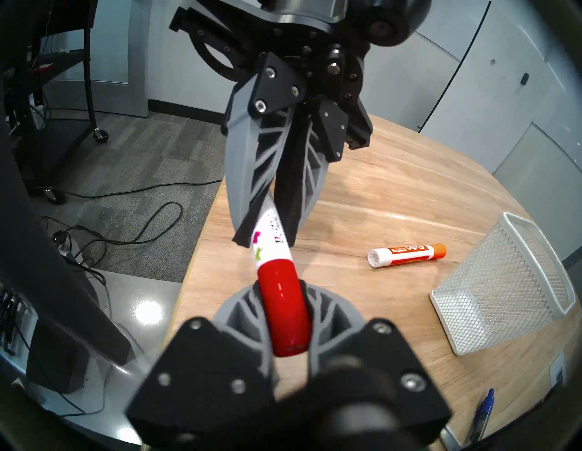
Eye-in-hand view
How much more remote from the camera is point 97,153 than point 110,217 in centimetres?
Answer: 25.2
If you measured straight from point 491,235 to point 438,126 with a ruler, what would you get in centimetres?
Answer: 217.4
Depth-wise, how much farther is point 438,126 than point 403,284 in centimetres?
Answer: 156.6
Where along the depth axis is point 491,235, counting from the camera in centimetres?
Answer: 15.3
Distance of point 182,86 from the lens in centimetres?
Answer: 165.1
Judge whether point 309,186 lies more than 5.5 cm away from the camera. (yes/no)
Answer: yes
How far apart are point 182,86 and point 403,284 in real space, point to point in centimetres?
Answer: 208.4
